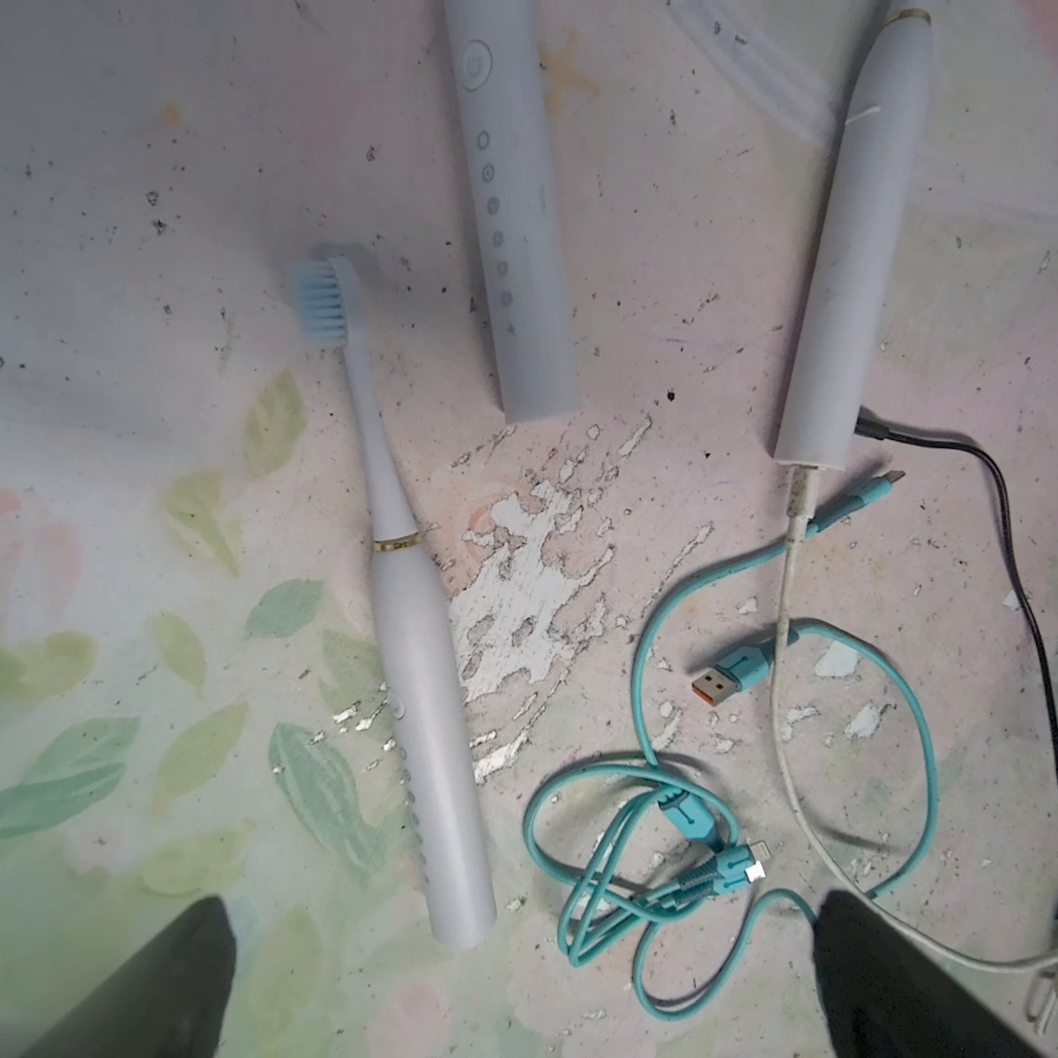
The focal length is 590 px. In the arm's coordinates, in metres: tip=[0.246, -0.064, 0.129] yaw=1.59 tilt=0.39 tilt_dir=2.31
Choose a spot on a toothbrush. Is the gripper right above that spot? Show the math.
Toothbrush: at (409, 600)
Going straight down, the gripper lands at: (430, 674)
Gap right in the picture ≈ -0.006 m
Gap up in the picture ≈ 0.022 m
Picture right, in the arm's axes = (cos(yaw), sin(yaw)) = (cos(1.59), sin(1.59)) = (-0.019, 1.000)
Picture up, in the arm's axes = (-sin(yaw), cos(yaw)) = (-1.000, -0.019)
Move = gap right × picture right + gap up × picture up = -0.006 × (-0.019, 1.000) + 0.022 × (-1.000, -0.019) = (-0.022, -0.006) m
Target = tip + move = (0.246, -0.064) + (-0.022, -0.006) = (0.224, -0.070) m
Length of the move = √((-0.022)² + (-0.006)²) = 0.023 m
Lined up (within 0.02 m)? 0.023 ≥ 0.02, so no
